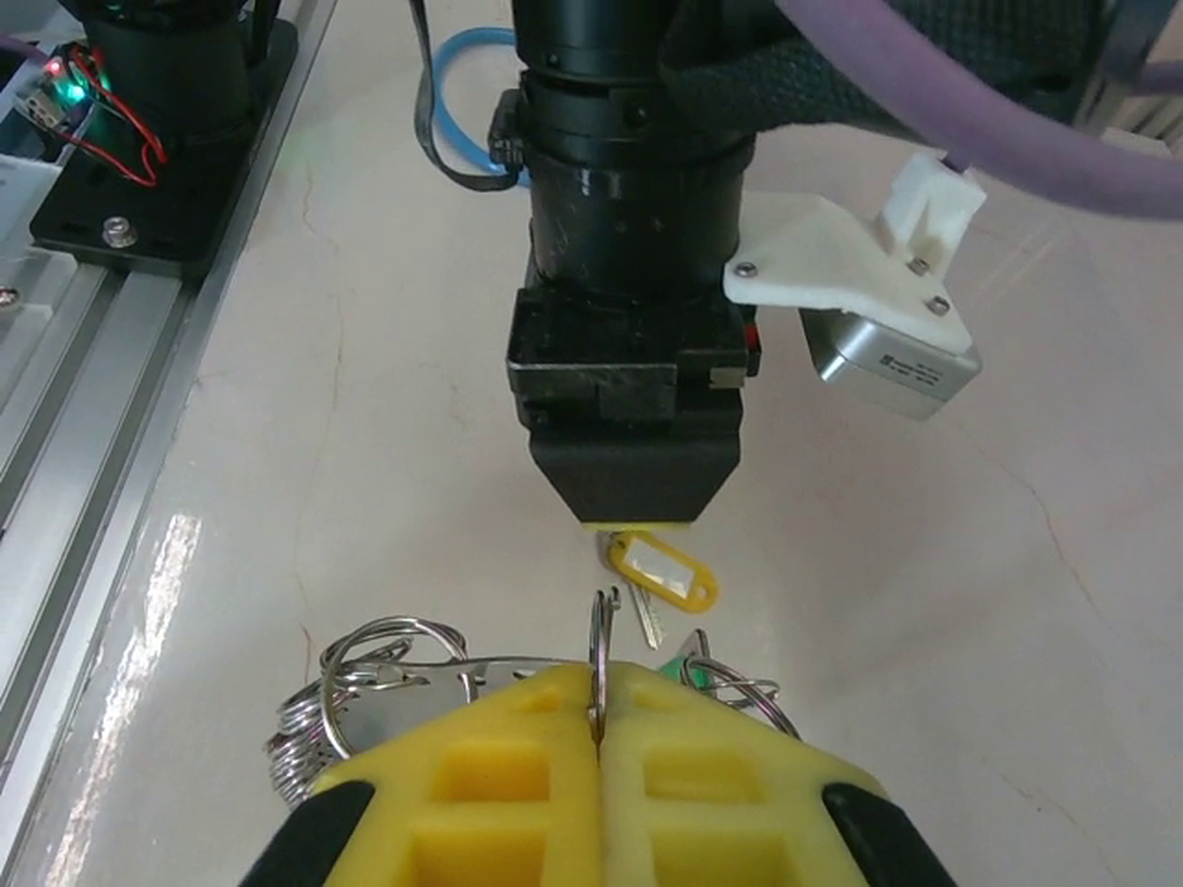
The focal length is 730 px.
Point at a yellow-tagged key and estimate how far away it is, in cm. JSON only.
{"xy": [642, 558], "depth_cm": 29.9}
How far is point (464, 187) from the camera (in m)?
0.390
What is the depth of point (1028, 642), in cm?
32.8
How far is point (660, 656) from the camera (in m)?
0.282
